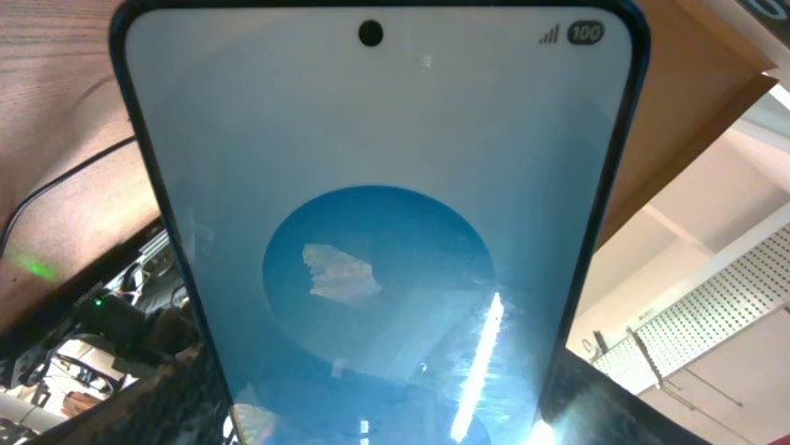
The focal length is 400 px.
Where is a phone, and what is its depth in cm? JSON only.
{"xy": [383, 140], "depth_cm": 6.2}
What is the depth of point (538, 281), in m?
0.074
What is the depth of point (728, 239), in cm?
206.1
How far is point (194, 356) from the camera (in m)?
0.088
